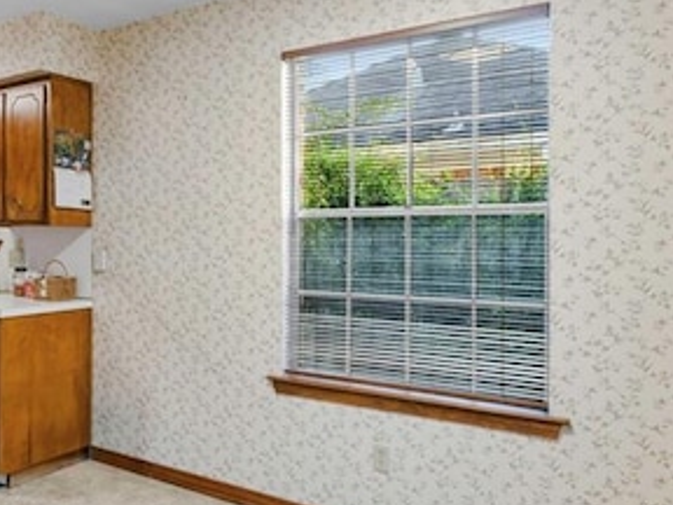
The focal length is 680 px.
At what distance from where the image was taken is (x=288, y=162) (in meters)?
3.31

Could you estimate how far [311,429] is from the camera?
322 centimetres

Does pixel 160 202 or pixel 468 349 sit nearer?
pixel 468 349

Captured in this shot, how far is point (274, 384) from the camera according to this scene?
330 centimetres

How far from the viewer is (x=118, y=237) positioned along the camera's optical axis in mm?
3822

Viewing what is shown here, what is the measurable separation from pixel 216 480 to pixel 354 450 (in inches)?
32.5

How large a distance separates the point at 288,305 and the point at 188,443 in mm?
960

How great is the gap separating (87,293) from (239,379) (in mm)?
1223

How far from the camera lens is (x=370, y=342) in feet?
10.4

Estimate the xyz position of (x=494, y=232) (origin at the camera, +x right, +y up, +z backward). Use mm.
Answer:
(602, 84, -2910)

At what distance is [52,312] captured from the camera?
368 cm

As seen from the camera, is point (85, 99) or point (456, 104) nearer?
point (456, 104)

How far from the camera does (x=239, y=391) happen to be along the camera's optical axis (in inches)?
134

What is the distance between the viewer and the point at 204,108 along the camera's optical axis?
349cm

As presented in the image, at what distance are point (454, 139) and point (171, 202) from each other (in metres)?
1.53

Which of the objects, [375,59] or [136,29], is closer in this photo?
[375,59]

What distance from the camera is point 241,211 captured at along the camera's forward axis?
340cm

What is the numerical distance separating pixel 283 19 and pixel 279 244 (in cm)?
108

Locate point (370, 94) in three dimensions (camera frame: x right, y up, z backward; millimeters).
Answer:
(129, 714, -3142)

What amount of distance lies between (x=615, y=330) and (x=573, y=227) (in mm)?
388

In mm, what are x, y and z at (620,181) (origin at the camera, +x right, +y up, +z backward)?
(965, 256, -2633)
